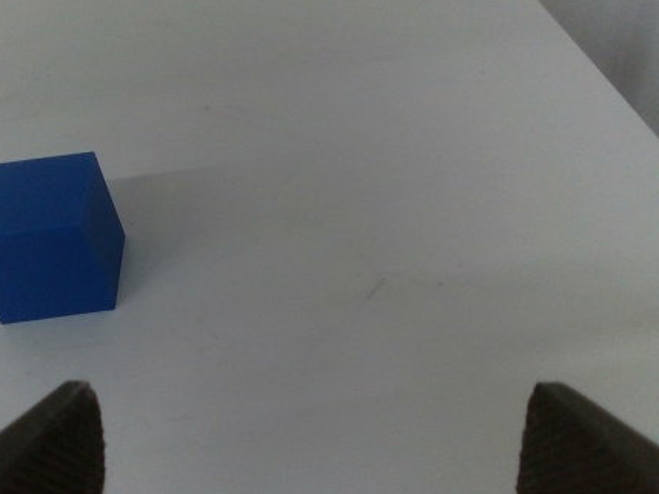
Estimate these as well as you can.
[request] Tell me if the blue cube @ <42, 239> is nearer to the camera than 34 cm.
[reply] yes
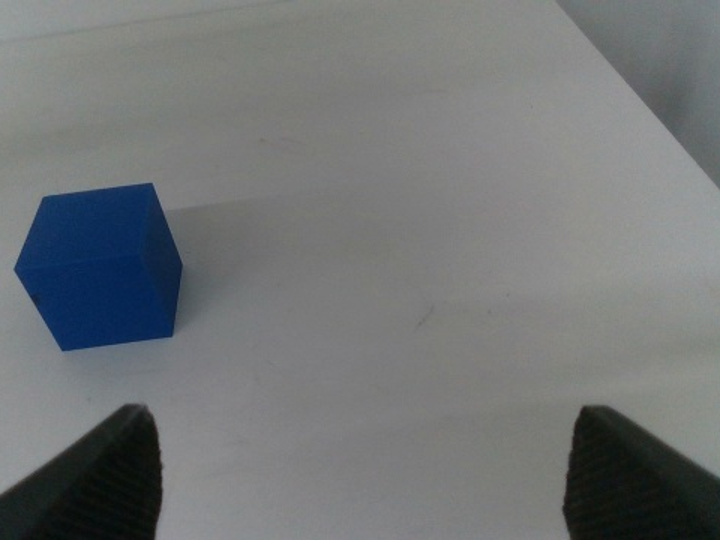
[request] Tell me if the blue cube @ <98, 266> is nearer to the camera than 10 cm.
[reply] no
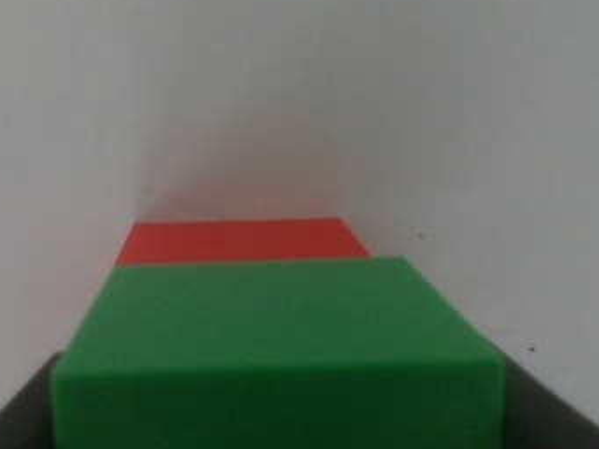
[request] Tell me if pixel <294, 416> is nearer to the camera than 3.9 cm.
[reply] no
